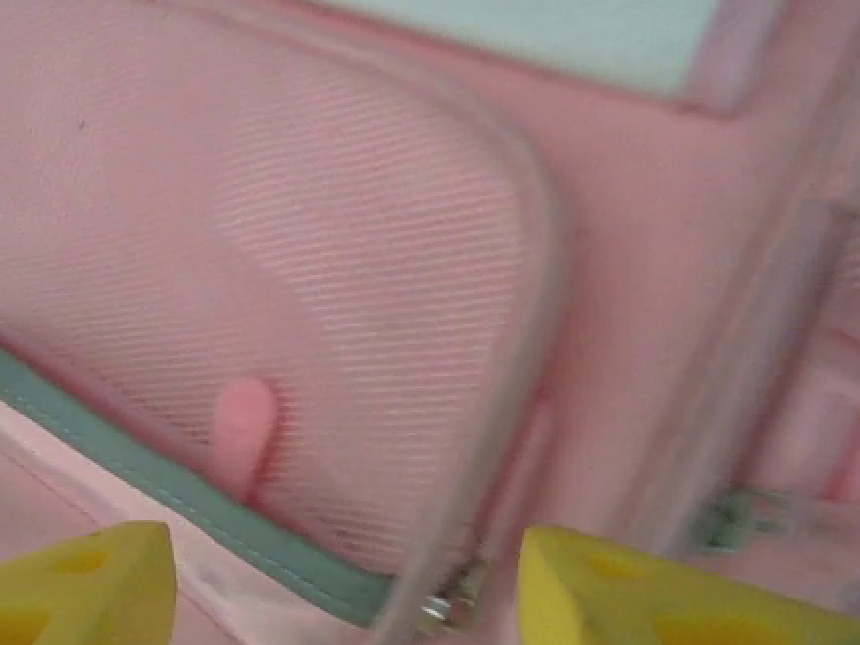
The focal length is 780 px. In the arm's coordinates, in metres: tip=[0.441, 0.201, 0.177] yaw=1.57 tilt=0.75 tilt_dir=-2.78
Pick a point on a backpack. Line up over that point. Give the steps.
Backpack: pixel (350, 194)
Spot straight below the gripper: (430, 531)
Gap right in the picture ≈ -0.016 m
Gap up in the picture ≈ 0.065 m
Picture right, in the arm's axes = (cos(yaw), sin(yaw)) = (cos(1.57), sin(1.57)) = (0.001, 1.000)
Picture up, in the arm's axes = (-sin(yaw), cos(yaw)) = (-1.000, 0.001)
Move = gap right × picture right + gap up × picture up = -0.016 × (0.001, 1.000) + 0.065 × (-1.000, 0.001) = (-0.065, -0.016) m
Target = tip + move = (0.441, 0.201) + (-0.065, -0.016) = (0.376, 0.185) m
Distance to move = √((-0.065)² + (-0.016)²) = 0.067 m
Lined up to begin with (within 0.02 m)? 0.067 ≥ 0.02, so no
